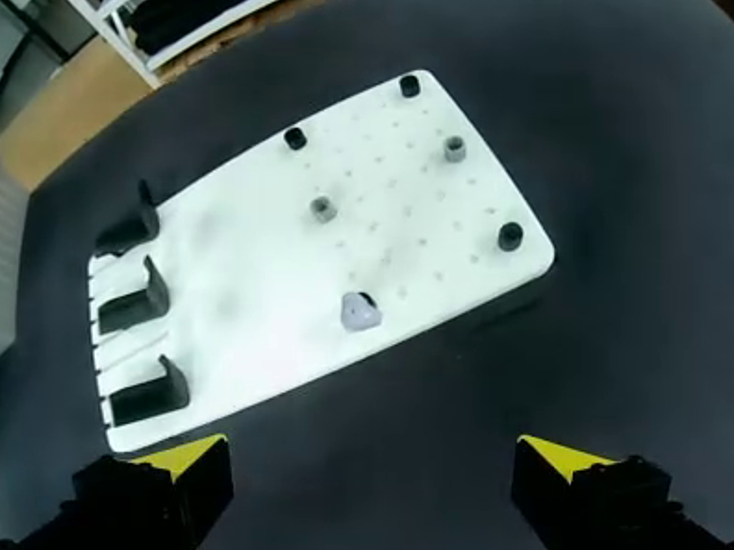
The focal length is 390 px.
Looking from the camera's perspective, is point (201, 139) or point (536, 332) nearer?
point (536, 332)

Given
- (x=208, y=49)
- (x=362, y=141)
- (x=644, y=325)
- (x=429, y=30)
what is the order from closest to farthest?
(x=644, y=325)
(x=362, y=141)
(x=429, y=30)
(x=208, y=49)

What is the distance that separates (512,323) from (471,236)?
49 mm

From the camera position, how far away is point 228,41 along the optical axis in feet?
5.146

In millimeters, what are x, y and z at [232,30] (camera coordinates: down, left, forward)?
(-1198, 660, 1559)

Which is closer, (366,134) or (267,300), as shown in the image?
(267,300)

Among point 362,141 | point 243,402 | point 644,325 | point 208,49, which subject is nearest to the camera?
point 644,325

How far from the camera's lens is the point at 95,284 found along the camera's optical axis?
25.5 cm

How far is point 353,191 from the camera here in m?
0.220

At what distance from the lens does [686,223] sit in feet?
0.561

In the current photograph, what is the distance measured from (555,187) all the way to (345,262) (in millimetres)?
123

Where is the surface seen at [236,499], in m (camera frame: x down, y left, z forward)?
(0.123, 0.075, 0.184)

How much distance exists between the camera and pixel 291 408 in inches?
7.62

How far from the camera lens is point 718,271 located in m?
0.157

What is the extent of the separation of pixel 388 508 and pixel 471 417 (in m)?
0.061

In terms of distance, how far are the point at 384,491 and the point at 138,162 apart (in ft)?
1.071

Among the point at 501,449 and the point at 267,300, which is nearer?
the point at 501,449

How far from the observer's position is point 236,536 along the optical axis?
0.176m

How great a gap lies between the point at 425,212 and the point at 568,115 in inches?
4.64

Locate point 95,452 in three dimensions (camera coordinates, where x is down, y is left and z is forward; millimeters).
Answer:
(126, 204, 217)

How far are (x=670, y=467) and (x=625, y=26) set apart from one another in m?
0.330

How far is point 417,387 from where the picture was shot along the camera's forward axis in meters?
0.182

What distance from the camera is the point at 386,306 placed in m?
0.194
